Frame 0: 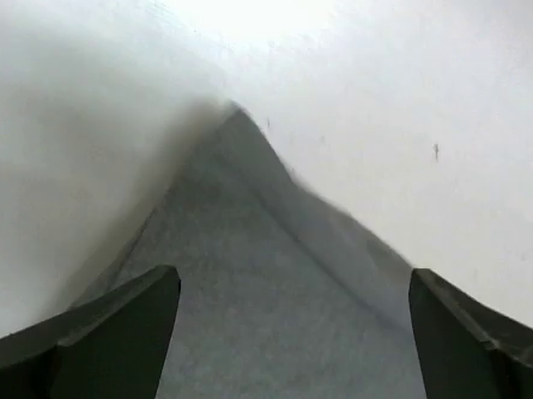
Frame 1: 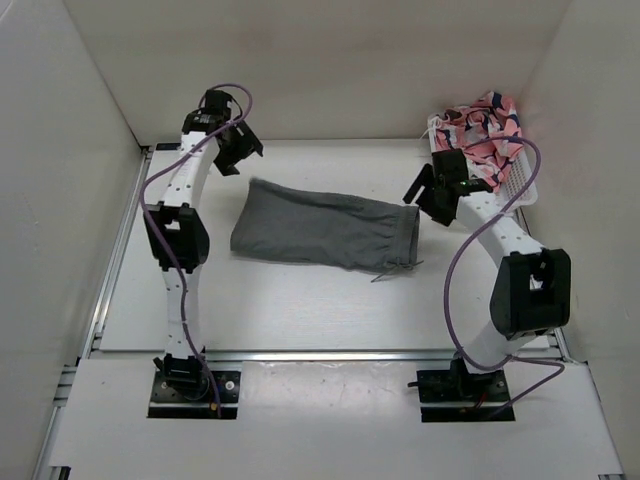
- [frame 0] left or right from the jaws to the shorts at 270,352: Left
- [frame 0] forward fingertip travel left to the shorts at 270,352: 58 millimetres
